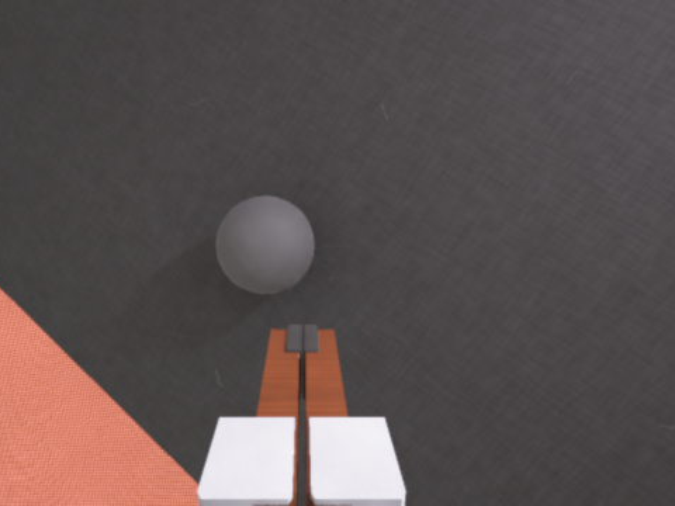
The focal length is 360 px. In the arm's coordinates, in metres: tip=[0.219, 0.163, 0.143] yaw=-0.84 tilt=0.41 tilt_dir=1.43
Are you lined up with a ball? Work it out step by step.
Ball: at (265, 245)
Spot straight below the gripper: (340, 312)
Error right in the image ≈ -0.035 m
Error up in the image ≈ 0.048 m
Image right, in the arm's axes = (cos(yaw), sin(yaw)) = (cos(-0.84), sin(-0.84)) = (0.667, -0.745)
Image up, in the arm's axes = (-sin(yaw), cos(yaw)) = (0.745, 0.667)
Move = error right × image right + error up × image up = -0.035 × (0.667, -0.745) + 0.048 × (0.745, 0.667) = (0.012, 0.058) m
Goal = tip + move = (0.219, 0.163) + (0.012, 0.058) = (0.231, 0.221) m
Length of the move = √(0.012² + 0.058²) = 0.059 m
Lined up (within 0.02 m)? 0.059 ≥ 0.02, so no
